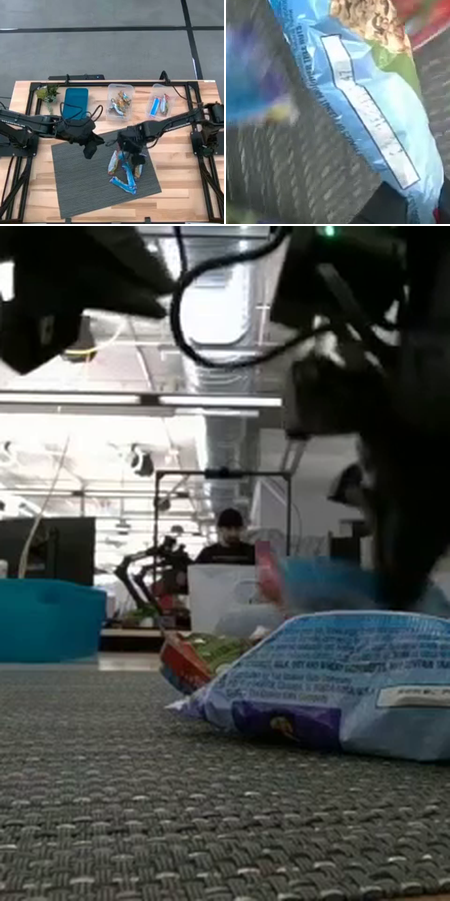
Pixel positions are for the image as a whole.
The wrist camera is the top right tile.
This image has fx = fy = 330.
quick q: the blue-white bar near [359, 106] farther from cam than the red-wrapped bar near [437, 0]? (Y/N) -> N
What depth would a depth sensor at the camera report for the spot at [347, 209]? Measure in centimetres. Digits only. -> 14.9
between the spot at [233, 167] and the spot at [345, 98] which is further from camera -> spot at [233, 167]
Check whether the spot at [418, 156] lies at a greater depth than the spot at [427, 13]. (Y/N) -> N
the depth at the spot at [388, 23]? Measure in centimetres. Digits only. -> 8.7
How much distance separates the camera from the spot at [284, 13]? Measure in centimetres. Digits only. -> 8.5
